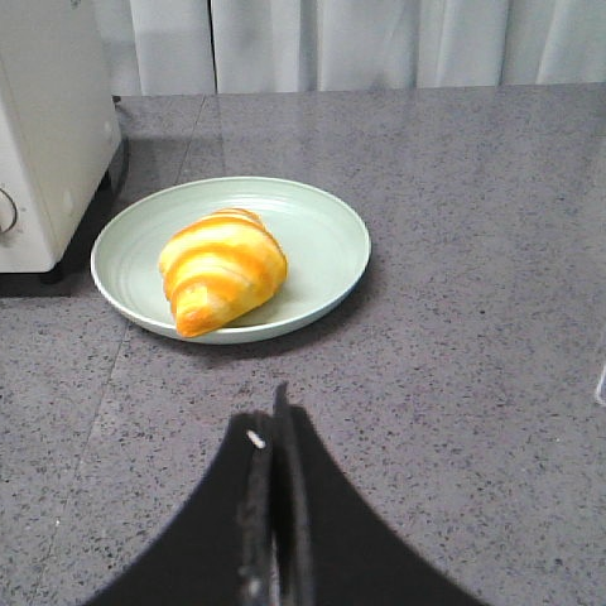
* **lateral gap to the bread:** 0.027 metres left
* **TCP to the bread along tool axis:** 0.252 metres
